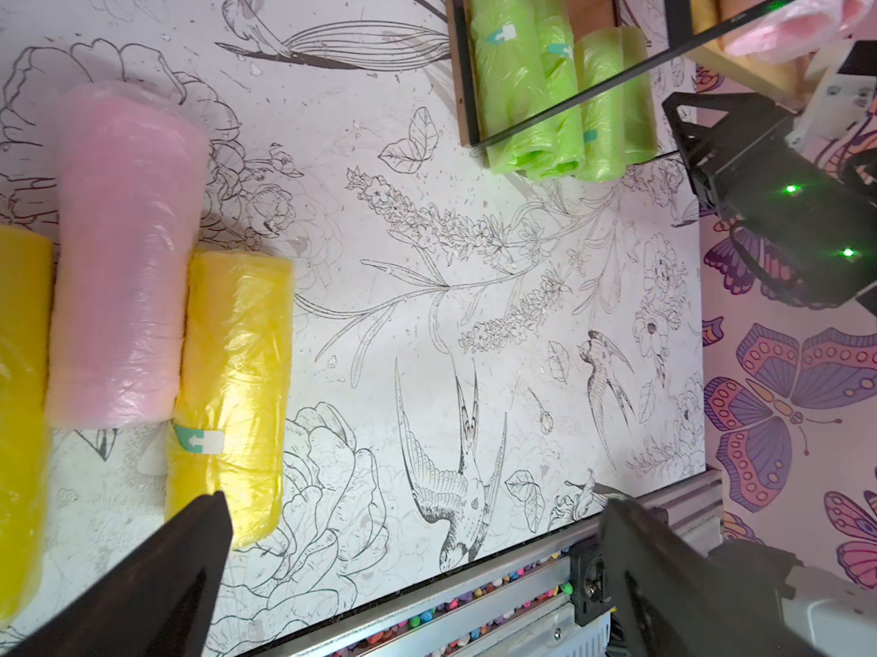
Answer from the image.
Q: On the screen, to get to the green rolls seen at (555, 81), which vertical direction does the loose pink roll seen at (123, 253) need to take?
a: down b: up
A: b
Q: Left or right: in which direction does the loose pink roll seen at (123, 253) need to move to be horizontally centred, with the camera kept still?
a: right b: left
A: a
Q: Suppose the loose pink roll seen at (123, 253) doesn't move. Would the green rolls seen at (555, 81) have to travel farther from the camera or closer to the camera to reach it?
a: farther b: closer
A: b
